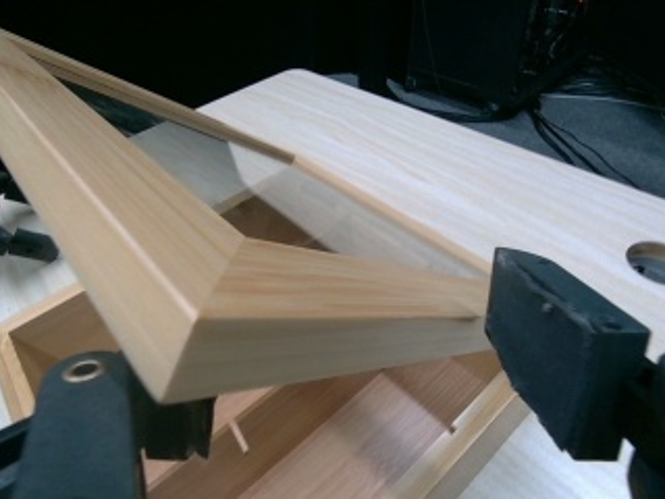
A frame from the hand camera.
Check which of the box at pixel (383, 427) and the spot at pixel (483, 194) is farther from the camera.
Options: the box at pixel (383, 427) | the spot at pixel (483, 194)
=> the spot at pixel (483, 194)
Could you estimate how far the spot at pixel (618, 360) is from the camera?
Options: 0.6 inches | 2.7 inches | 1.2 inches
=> 2.7 inches
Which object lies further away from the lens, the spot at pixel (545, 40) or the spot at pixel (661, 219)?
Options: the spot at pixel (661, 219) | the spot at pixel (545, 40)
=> the spot at pixel (545, 40)
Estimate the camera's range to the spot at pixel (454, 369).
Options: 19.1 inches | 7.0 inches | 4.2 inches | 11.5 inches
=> 11.5 inches
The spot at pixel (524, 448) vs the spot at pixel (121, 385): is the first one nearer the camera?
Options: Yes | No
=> No
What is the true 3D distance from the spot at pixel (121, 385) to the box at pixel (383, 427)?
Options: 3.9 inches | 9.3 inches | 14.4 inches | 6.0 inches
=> 9.3 inches
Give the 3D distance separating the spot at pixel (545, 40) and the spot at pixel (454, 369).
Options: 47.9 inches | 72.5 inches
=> 72.5 inches
